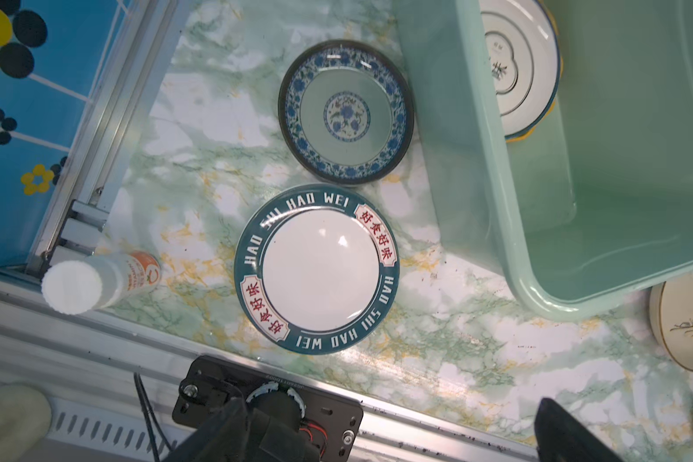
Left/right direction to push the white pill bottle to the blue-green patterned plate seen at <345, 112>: right.
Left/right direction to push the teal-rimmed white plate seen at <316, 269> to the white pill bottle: left.
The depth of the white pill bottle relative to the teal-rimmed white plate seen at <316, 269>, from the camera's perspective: closer.
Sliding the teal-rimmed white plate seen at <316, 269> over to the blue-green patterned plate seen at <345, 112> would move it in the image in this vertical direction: up.
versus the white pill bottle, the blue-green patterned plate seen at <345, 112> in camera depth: farther
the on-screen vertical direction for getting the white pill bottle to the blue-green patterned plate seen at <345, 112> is up
